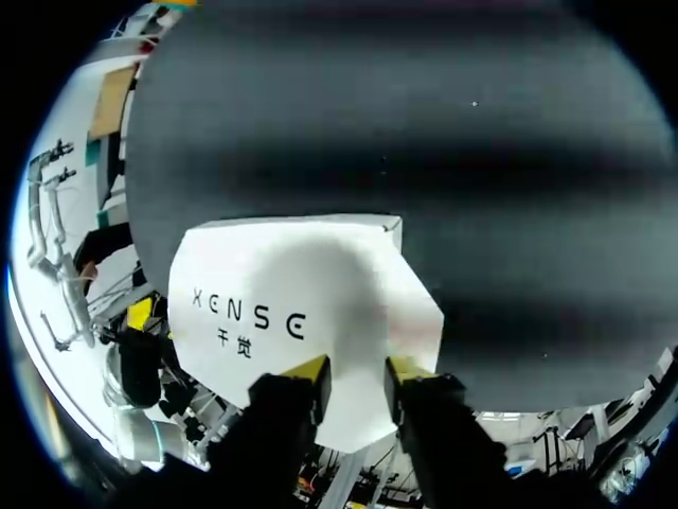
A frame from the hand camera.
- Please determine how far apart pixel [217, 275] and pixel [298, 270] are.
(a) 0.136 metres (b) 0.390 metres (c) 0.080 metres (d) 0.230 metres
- c
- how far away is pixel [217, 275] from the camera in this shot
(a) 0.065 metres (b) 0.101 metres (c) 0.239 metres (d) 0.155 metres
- d
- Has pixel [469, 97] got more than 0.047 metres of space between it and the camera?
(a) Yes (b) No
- a
